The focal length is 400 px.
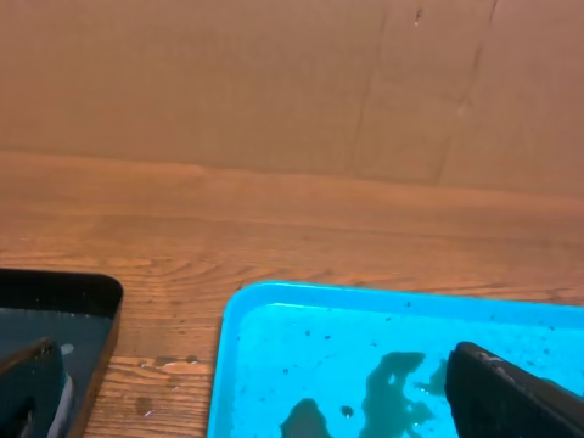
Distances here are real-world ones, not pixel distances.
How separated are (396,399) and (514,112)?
1.631 ft

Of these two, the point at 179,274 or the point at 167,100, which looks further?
the point at 167,100

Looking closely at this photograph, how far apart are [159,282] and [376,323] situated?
198mm

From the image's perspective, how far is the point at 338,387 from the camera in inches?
11.23

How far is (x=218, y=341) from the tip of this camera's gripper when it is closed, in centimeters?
23.0

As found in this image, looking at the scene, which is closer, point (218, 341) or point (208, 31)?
point (218, 341)

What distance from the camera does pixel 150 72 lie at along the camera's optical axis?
0.525 meters

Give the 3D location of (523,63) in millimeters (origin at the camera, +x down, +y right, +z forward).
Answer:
(-214, 318, 573)

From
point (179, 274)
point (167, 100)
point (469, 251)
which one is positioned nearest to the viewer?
point (179, 274)

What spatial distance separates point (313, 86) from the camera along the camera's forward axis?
1.833ft

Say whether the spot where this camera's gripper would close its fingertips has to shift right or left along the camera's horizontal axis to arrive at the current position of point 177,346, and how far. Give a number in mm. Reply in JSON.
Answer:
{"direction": "left", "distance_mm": 79}

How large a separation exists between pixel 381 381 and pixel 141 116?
46.6cm

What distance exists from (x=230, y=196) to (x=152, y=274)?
184 mm

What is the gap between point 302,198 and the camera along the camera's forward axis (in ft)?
1.794

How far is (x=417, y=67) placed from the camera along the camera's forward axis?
56.1cm

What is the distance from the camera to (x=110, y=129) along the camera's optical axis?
0.556 metres

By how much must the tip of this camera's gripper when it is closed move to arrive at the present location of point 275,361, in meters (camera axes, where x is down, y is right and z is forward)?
(0.073, -0.003, 0.202)

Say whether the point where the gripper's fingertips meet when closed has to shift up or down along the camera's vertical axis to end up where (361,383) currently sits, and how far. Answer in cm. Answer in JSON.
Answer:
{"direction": "down", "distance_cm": 8.6}

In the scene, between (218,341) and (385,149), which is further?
(385,149)

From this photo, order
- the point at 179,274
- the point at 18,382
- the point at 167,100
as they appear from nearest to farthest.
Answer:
1. the point at 18,382
2. the point at 179,274
3. the point at 167,100

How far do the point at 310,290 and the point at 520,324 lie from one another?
0.193 metres

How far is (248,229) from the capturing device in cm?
46.0

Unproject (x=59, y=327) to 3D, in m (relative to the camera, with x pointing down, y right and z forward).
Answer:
(0.084, -0.180, 0.288)

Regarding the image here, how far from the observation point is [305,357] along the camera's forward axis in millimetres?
305

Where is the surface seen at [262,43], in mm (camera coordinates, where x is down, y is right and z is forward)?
(-234, -41, 524)

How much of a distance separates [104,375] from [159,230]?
19.7cm

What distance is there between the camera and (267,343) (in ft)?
1.019
